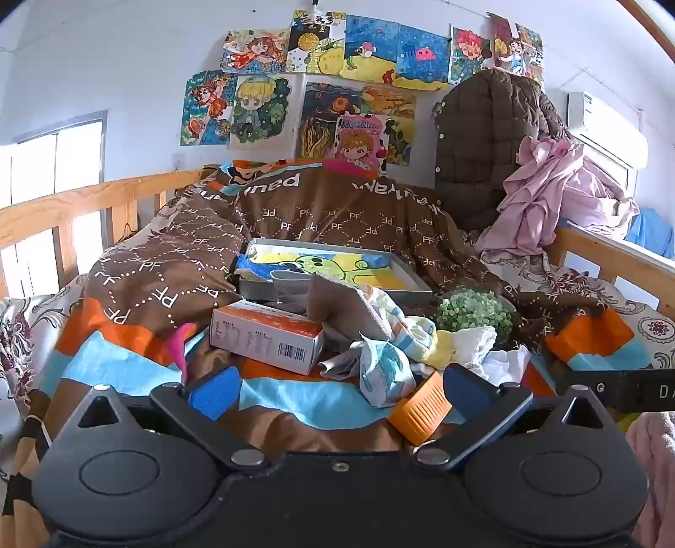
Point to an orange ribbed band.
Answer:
(420,415)

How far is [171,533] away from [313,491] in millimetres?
28

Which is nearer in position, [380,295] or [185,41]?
[380,295]

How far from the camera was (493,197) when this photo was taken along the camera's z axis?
0.94 meters

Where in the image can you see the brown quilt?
(168, 270)

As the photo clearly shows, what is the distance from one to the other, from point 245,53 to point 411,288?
4.336 feet

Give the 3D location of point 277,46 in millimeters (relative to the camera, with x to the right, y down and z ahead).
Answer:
(-295, -1133, 1110)

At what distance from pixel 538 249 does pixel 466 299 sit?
0.36 meters

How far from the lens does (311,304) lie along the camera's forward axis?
376 millimetres

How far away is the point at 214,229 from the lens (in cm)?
66.7

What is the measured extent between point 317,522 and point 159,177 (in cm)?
95.8

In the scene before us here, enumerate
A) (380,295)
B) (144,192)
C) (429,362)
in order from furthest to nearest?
(144,192) > (380,295) > (429,362)

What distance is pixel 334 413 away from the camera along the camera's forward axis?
0.30 m

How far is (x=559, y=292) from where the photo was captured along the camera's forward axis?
1.760ft

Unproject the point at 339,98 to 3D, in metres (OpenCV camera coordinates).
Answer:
(-0.008, -0.876, 1.246)

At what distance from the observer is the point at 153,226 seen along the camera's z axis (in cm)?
69.4

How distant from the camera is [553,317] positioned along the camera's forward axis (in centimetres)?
50.0

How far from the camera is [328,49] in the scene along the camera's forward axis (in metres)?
1.14

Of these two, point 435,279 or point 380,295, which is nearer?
point 380,295
